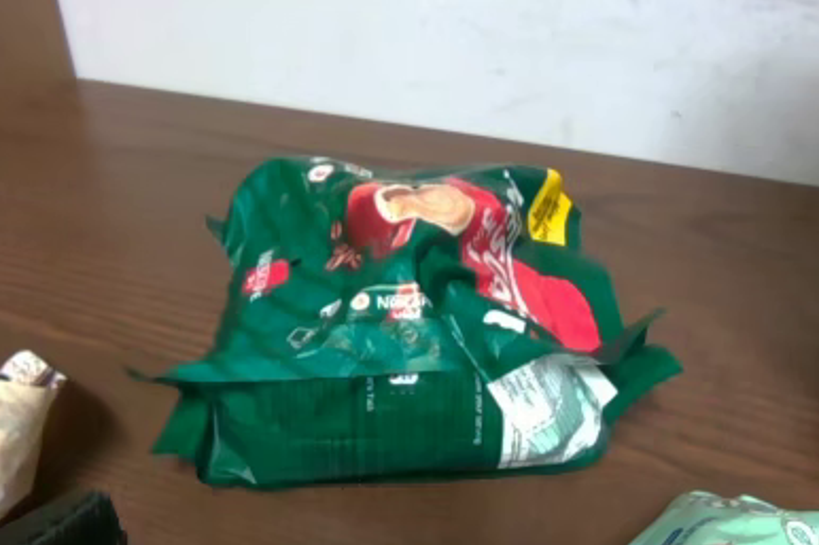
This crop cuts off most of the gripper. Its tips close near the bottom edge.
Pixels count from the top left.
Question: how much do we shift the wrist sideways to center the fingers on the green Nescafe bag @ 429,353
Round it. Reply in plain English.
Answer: The horizontal offset in the image from the tool tip to the green Nescafe bag @ 429,353 is 1 centimeter left.

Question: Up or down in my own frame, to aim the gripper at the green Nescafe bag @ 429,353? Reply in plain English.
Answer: In the gripper's frame, the vertical direction toward the green Nescafe bag @ 429,353 is down.

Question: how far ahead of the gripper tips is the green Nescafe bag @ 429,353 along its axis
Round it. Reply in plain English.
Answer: Measured along the approach axis, the fingertips are short of the green Nescafe bag @ 429,353 by 17 centimeters.

